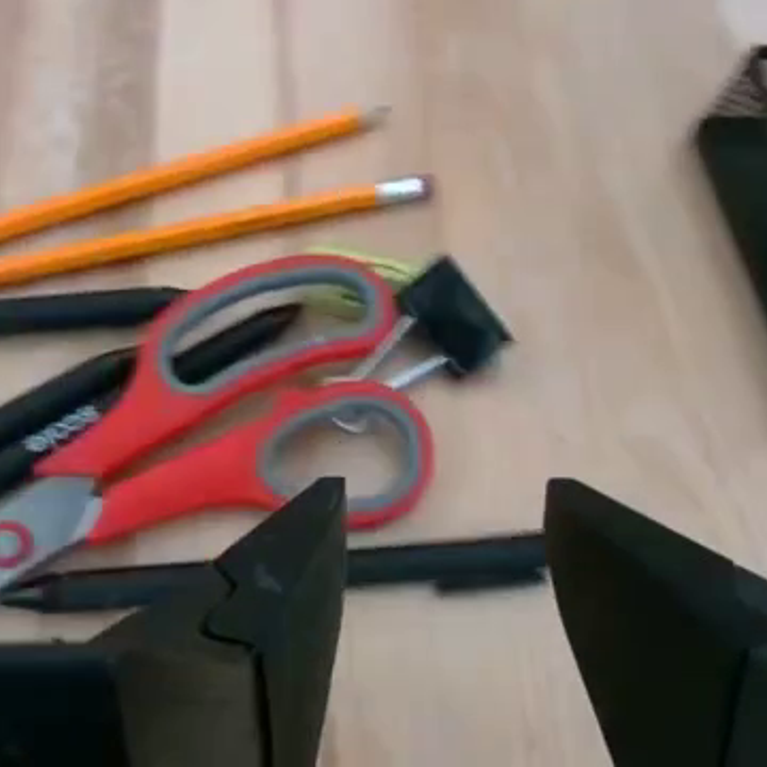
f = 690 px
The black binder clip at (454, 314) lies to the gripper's right.
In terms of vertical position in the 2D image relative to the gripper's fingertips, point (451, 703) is further down.
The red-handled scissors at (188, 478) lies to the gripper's left.
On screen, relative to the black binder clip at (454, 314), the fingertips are lower.
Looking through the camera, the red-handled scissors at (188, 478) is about 0.17 m away.
